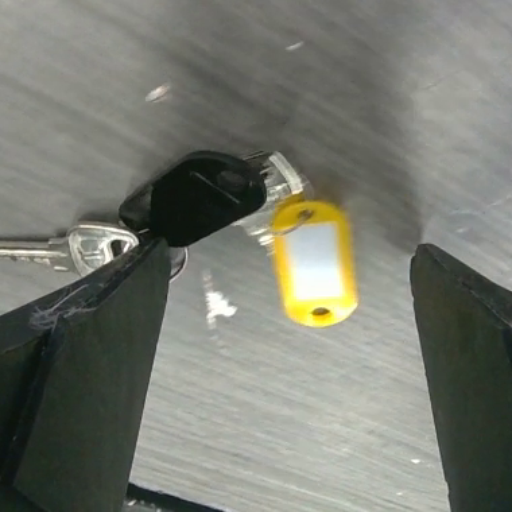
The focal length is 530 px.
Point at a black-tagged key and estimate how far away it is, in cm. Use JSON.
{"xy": [200, 193], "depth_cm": 13.6}
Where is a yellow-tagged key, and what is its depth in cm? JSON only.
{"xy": [313, 262], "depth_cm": 14.9}
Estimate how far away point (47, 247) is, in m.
0.146
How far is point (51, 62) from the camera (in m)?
0.121
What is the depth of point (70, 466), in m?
0.084
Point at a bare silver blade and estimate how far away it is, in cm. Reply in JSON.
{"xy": [20, 251], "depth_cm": 14.7}
